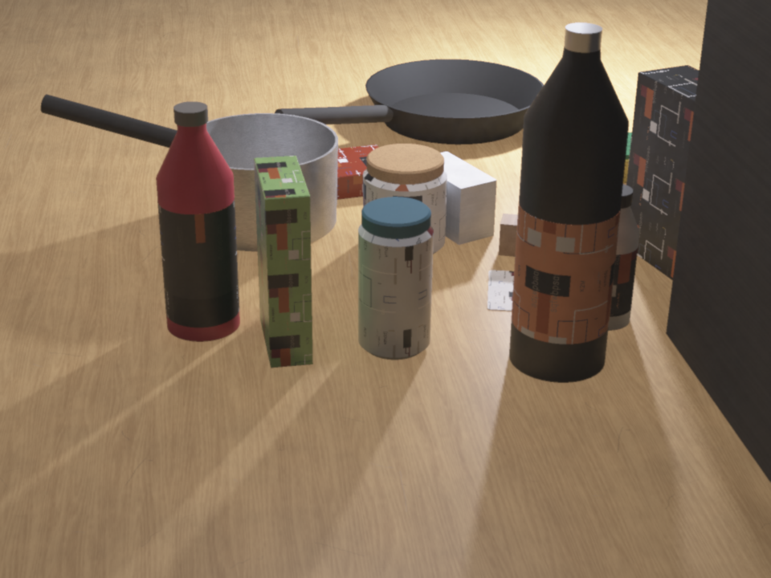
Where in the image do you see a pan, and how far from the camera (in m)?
(441, 98), 1.835 m

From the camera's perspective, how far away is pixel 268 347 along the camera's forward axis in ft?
3.930

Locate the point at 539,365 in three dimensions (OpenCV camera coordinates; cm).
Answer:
(13.7, 6.8, 117.6)

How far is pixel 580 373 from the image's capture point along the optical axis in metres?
1.176

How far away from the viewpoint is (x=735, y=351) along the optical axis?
1.099m

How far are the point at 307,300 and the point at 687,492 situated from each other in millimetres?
366

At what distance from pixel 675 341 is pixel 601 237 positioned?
0.173 m

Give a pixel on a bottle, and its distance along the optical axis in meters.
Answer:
[569, 216], 1.103 meters

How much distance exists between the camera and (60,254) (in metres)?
1.395

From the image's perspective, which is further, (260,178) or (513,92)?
(513,92)

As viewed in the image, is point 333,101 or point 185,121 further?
point 333,101

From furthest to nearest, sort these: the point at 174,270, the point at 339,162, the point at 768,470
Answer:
the point at 339,162 > the point at 174,270 > the point at 768,470

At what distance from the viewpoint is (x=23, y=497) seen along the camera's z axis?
1.020 m

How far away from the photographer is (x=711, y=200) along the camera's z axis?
1.130 m

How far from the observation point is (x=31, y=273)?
1357mm

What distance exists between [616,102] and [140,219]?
2.007 feet

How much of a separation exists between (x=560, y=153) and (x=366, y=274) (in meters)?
0.211

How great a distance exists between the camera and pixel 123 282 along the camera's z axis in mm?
1341

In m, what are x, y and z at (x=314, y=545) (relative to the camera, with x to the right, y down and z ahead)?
(-0.052, 0.189, 0.971)
